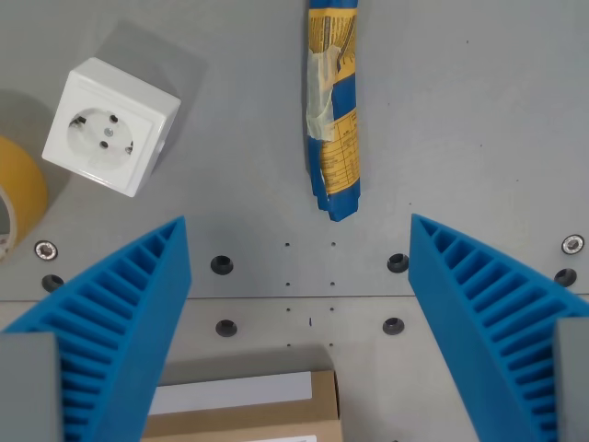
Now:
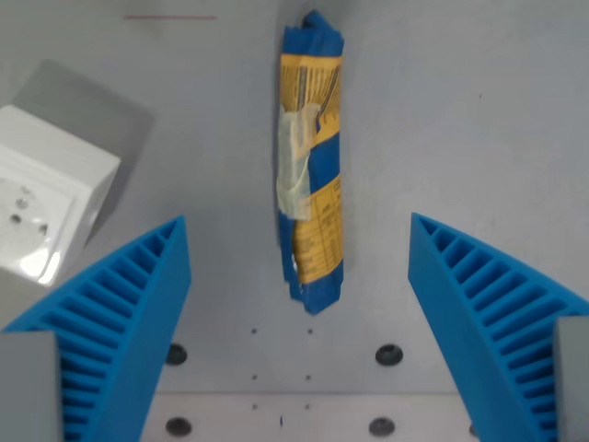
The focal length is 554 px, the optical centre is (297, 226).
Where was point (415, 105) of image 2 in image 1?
[416, 48]
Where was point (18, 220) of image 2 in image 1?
[106, 146]
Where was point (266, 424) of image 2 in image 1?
[297, 325]
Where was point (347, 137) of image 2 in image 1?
[362, 77]
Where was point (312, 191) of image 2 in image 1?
[335, 118]
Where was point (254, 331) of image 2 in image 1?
[286, 244]
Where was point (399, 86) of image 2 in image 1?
[403, 33]
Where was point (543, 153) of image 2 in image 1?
[520, 86]
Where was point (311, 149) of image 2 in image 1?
[333, 85]
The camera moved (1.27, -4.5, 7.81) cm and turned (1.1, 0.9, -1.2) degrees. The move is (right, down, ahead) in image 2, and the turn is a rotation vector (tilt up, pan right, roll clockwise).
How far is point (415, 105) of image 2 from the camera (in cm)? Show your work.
Match in image 1: (416, 48)
Lens distortion: small
With the camera's turn undone = (416, 48) rotated by (-1.1, -0.9, 1.2) degrees = (410, 63)
Parallax in y = 63 - 105 = -42 px
Pixels from centre = 63 - 226 = -163 px
Depth = (focal length * move down - pixels from centre * move ahead) / parallax = (554 * (-4.5) - (-163) * 7.81) / (-42) = (-2493 - (-1273.03)) / (-42) = -1219.97 / (-42) = 29.0 cm
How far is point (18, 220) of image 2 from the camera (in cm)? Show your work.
Match in image 1: (106, 146)
Lens distortion: small
With the camera's turn undone = (106, 146) rotated by (-1.1, -0.9, 1.2) degrees = (98, 152)
Parallax in x = 98 - 18 = 80 px
Pixels from centre = 98 - 297 = -199 px
Depth = (focal length * move right - pixels from centre * move ahead) / parallax = (554 * 1.27 - (-199) * 7.81) / 80 = (703.58 - (-1554.19)) / 80 = 2257.77 / 80 = 28.2 cm
